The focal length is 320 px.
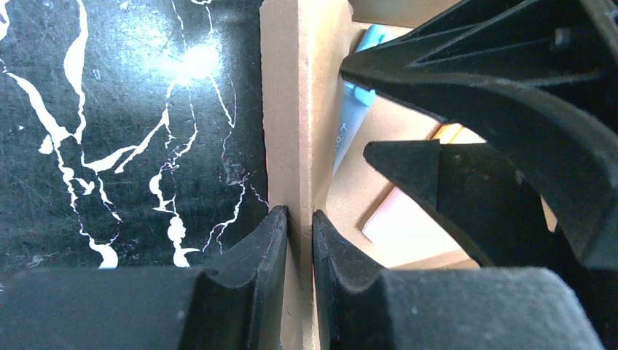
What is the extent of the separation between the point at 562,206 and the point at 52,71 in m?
0.173

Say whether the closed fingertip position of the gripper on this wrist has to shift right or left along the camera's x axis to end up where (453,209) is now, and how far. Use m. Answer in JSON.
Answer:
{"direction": "right", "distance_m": 0.067}

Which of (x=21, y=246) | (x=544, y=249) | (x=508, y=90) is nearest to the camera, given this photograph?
(x=508, y=90)

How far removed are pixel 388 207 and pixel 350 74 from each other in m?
0.105

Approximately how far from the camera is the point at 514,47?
0.099 metres

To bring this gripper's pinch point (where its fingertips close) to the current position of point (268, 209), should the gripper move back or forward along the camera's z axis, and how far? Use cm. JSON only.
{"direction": "forward", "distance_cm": 3.1}

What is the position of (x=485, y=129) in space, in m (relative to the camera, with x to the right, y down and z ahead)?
(0.049, -0.013, 0.083)

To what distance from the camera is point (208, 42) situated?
0.149 m

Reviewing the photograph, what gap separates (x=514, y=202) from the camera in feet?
0.413

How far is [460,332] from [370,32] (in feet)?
0.568

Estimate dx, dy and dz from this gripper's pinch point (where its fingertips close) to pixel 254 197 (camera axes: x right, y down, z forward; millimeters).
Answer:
(-25, -7, 27)

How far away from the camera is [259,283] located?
0.219 ft

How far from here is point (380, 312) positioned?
36mm

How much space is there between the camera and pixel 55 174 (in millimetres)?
134

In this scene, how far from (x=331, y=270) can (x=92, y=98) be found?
126 mm

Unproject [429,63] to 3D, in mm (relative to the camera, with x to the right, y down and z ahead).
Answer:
(45, -41, 112)

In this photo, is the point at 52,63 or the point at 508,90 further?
the point at 52,63

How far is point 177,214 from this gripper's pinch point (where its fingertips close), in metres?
0.063

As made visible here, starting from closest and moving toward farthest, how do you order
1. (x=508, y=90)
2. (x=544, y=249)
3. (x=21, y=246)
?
(x=508, y=90) → (x=544, y=249) → (x=21, y=246)

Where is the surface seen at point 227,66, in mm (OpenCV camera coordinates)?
(-38, -55, 155)

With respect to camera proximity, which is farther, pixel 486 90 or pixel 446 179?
pixel 446 179

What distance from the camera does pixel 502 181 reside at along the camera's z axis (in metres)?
0.133

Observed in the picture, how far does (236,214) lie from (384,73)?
0.346ft

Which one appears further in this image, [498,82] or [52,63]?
[52,63]

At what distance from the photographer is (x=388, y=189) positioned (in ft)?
0.689

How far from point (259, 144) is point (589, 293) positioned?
0.143 meters

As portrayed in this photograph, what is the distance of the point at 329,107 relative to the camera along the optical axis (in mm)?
140
